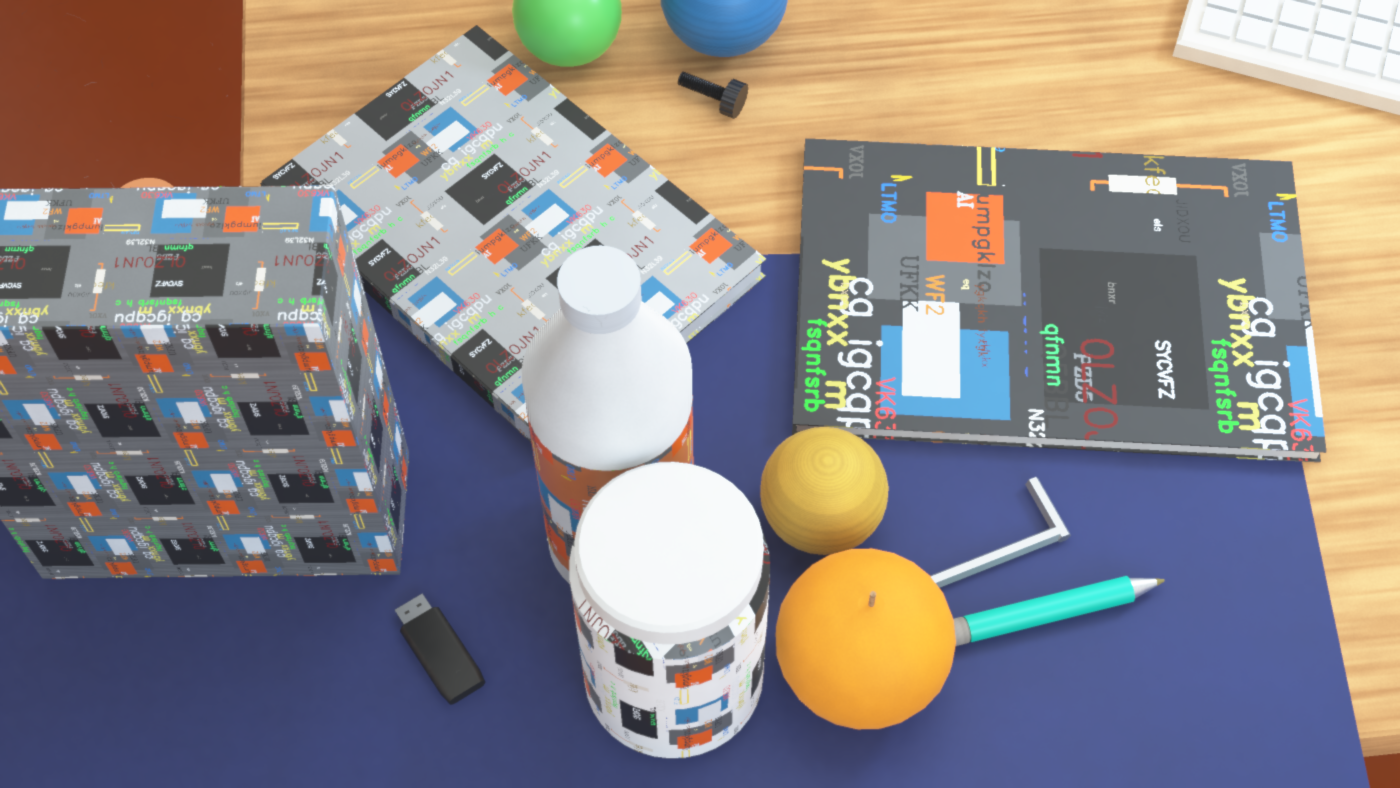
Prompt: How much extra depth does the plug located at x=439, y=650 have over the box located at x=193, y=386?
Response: roughly 4.7 in

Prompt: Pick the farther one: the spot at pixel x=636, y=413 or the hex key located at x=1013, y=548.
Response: the hex key located at x=1013, y=548

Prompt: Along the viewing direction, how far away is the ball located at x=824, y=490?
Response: roughly 32.3 in

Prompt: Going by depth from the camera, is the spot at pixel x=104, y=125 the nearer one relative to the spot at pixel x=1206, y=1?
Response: no

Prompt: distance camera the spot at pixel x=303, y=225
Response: roughly 27.6 in

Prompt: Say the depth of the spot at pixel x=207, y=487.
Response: roughly 30.9 in

